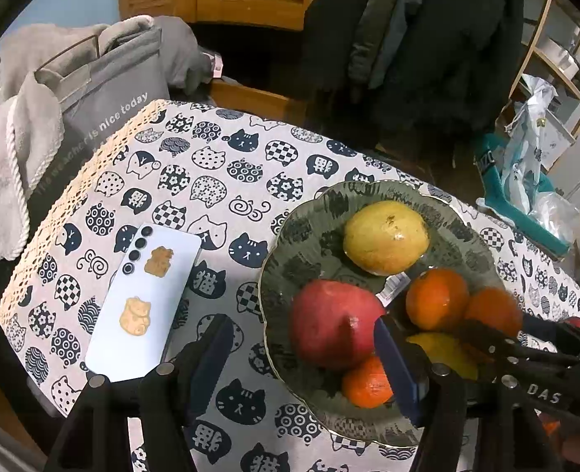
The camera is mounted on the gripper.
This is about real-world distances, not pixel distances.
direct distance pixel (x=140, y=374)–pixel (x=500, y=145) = 80.2 centimeters
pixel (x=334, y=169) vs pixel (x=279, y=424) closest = pixel (x=279, y=424)
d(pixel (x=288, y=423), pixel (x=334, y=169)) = 26.8 centimeters
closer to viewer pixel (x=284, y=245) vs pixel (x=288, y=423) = pixel (x=288, y=423)
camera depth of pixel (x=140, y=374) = 16.0 centimeters
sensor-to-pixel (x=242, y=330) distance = 20.8 centimeters
